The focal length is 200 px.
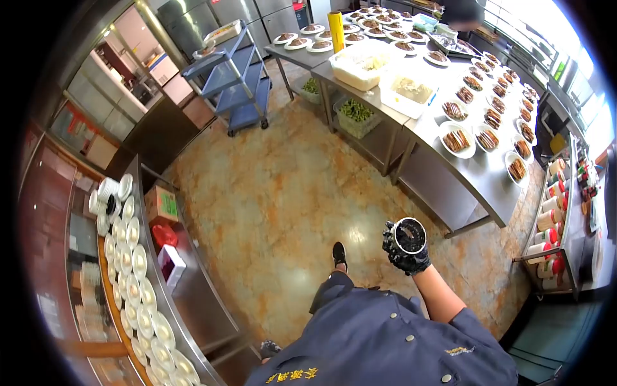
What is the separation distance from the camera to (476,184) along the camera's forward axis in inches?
30.07

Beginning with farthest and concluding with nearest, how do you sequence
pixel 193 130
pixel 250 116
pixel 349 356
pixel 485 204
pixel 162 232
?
1. pixel 193 130
2. pixel 250 116
3. pixel 162 232
4. pixel 485 204
5. pixel 349 356

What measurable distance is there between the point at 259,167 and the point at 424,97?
1627 millimetres

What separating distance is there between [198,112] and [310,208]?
237.6 cm

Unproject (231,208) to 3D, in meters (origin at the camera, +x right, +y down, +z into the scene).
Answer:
(-0.899, 0.127, 1.831)

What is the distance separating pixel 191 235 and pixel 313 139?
1.711m

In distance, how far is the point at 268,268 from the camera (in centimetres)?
157.9

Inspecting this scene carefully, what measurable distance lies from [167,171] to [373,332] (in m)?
3.004

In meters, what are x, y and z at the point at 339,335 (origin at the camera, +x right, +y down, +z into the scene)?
(0.034, 0.252, 0.291)

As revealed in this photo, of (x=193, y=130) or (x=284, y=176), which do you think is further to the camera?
(x=193, y=130)

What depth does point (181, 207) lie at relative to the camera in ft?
6.352

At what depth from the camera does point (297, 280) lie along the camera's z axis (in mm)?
1532

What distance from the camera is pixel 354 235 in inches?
61.35

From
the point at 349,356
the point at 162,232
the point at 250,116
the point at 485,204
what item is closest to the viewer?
the point at 349,356

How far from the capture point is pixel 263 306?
144.5 centimetres

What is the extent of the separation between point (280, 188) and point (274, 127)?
776mm

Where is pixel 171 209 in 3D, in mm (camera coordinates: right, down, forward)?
(-1575, 144, 1634)

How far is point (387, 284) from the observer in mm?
1383

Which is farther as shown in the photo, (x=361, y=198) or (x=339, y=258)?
(x=361, y=198)

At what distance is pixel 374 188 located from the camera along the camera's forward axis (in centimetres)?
167.6

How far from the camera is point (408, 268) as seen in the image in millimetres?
455

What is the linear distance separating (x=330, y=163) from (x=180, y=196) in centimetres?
188.3

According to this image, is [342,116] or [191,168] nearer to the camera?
[342,116]
